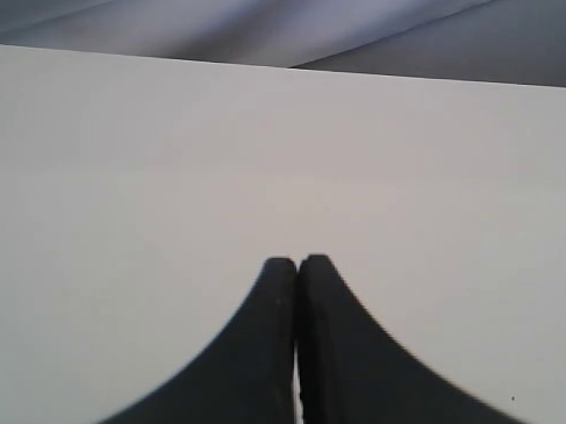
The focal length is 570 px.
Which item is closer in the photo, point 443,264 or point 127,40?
point 443,264

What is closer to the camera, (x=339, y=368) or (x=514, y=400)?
(x=339, y=368)

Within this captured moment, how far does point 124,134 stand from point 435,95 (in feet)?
1.11

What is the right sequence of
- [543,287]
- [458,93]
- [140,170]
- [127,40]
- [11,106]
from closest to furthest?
[543,287]
[140,170]
[11,106]
[458,93]
[127,40]

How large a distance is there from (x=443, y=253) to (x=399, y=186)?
0.09m

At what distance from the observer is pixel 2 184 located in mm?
479

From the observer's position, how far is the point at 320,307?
9.4 cm

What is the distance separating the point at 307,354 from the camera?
10.0cm

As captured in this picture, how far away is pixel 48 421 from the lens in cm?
31.0

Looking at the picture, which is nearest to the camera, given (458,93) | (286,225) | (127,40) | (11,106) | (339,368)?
(339,368)

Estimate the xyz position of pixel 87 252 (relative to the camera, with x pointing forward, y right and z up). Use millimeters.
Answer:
(414, -139, -28)

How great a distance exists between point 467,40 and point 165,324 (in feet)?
2.44

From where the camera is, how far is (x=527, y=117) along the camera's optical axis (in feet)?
1.96

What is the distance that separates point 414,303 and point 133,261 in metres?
0.20

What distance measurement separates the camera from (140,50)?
959mm

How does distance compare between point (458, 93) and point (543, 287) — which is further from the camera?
point (458, 93)

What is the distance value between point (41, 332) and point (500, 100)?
0.52m

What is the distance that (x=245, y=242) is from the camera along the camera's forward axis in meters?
0.43

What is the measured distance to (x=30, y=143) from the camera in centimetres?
53.1

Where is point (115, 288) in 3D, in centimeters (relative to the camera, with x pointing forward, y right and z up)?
(38.7, -11.1, -5.0)

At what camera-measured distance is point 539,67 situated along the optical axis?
922 millimetres

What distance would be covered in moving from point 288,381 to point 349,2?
2.908 ft

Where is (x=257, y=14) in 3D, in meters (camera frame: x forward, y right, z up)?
(0.903, -0.041, 0.318)
